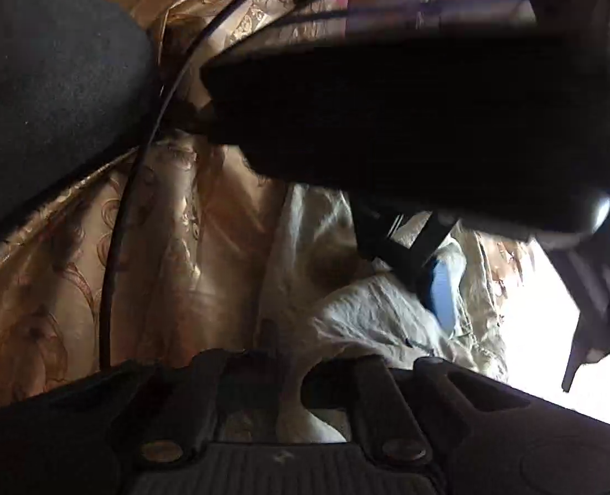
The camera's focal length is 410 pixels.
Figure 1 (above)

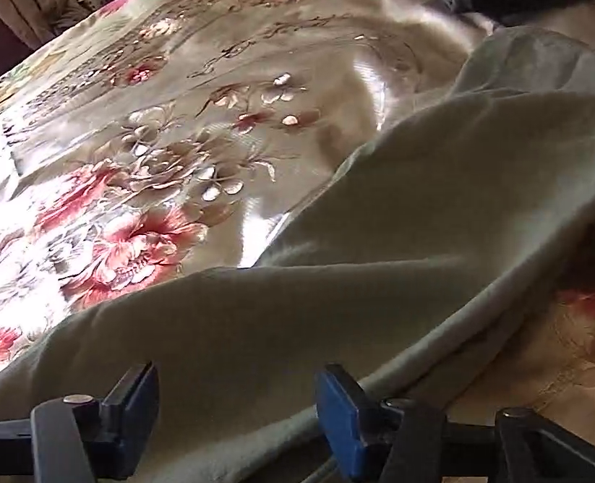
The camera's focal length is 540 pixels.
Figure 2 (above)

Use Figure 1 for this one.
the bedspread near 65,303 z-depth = 13.9 centimetres.
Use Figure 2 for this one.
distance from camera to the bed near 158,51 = 71.5 centimetres.
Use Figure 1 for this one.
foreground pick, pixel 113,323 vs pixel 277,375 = Pixel 277,375.
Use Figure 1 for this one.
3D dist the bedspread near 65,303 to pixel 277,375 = 9.4 centimetres.
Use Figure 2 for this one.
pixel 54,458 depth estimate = 7.3 centimetres.
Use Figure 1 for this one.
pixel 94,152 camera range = 17.7 centimetres.
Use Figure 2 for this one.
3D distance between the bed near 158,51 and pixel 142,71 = 5.2 centimetres.
